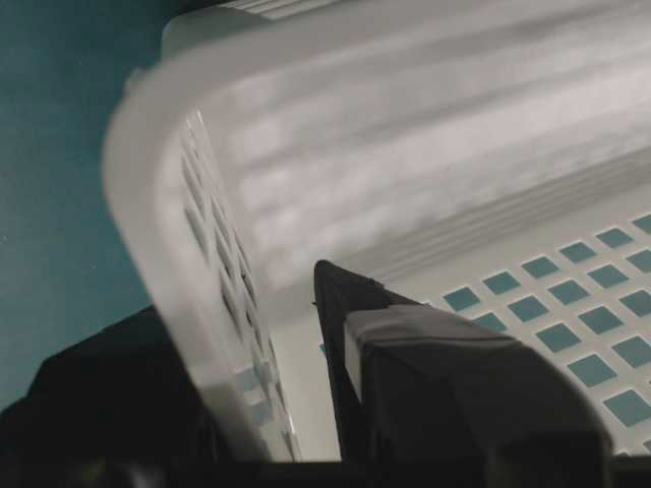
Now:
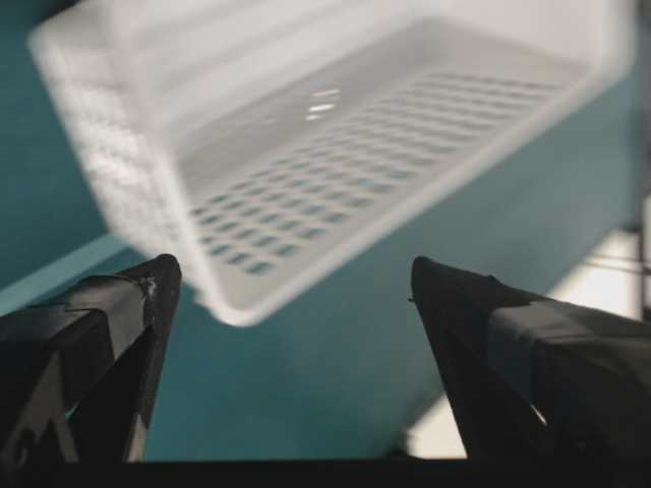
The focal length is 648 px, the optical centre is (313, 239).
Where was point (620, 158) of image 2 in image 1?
out of view
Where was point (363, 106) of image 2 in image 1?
out of view
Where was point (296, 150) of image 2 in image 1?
[557, 249]
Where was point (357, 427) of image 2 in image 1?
out of view
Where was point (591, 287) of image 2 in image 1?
out of view
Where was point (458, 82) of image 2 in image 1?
out of view
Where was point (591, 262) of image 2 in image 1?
out of view
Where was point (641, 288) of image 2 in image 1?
out of view
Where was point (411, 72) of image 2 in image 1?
out of view
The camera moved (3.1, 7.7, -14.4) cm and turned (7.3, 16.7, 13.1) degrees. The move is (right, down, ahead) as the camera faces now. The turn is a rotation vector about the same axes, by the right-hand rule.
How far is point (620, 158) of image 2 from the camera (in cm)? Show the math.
Match in image 1: out of view, so can't triangulate
Depth by eye ~ 68.5 cm
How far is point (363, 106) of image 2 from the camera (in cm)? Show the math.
Match in image 1: out of view, so can't triangulate
Depth by eye ~ 43.1 cm
